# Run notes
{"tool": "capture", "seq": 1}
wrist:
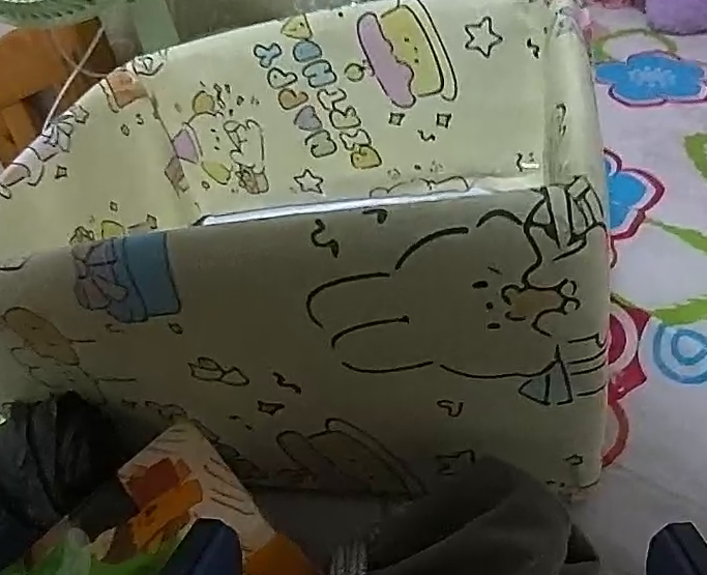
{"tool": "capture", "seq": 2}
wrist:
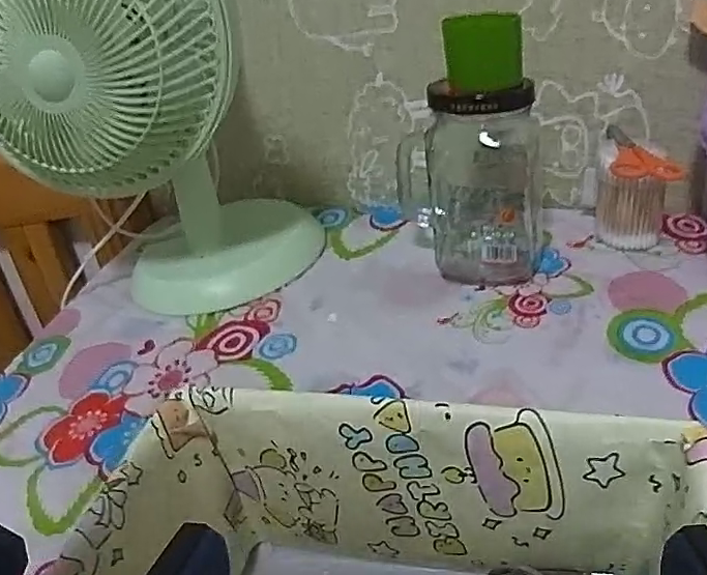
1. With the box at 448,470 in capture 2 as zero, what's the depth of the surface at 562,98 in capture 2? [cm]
29.2 cm
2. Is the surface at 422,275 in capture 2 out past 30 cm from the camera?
yes
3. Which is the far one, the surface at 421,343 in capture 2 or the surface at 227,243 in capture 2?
the surface at 227,243 in capture 2
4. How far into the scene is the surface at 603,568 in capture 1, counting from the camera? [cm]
14.3 cm
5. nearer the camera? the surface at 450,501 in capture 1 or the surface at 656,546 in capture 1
the surface at 656,546 in capture 1
